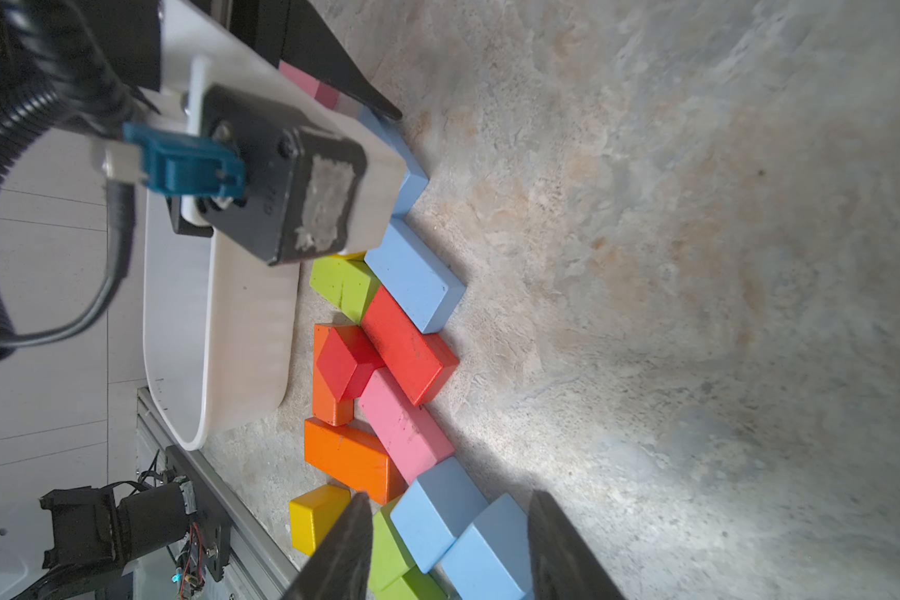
1. The blue cube at pixel column 442, row 501 narrower than 2 in?
(A) Yes (B) No
A
2. If the yellow cube at pixel column 315, row 510 is your reference, is the green brick at pixel column 342, row 280 up or down in this image?
(A) up (B) down
A
3. Which direction in the image, down or up, should the green brick at pixel column 342, row 280 be moved toward the blue cube at pixel column 442, row 501?
(A) up (B) down
B
